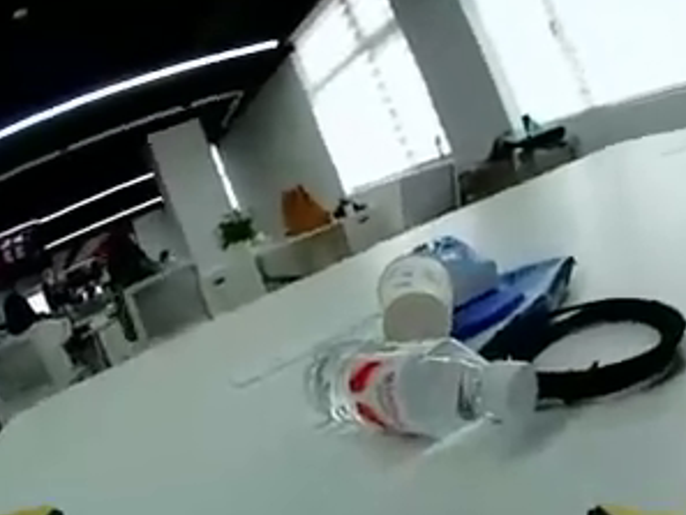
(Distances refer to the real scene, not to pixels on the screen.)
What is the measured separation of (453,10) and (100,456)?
12.620 feet

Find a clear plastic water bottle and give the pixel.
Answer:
[421, 391]

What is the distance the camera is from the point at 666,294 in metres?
0.35

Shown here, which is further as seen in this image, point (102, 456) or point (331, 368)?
point (102, 456)

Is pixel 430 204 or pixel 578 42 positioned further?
pixel 430 204

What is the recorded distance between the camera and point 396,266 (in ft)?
1.46

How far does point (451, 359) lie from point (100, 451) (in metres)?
0.45

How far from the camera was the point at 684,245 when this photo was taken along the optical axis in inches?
16.79

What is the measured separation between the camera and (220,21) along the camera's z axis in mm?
4330

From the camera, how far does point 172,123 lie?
19.102ft

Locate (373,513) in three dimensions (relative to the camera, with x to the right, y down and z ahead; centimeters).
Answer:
(1.7, 14.0, 24.2)

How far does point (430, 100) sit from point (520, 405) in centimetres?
424.4

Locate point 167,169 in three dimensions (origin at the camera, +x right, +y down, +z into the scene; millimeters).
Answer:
(-2104, -1073, 5558)

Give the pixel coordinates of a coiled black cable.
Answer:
[608,347]

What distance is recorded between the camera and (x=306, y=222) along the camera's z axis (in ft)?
15.12

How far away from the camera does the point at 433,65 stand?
3.95 m

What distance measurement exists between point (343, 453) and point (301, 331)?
0.40m

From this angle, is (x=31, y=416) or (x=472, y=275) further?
(x=31, y=416)

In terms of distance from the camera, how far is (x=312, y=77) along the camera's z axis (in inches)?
224.41

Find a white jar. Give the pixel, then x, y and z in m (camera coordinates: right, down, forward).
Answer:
(414, 299), at (0.056, 0.032, 0.377)
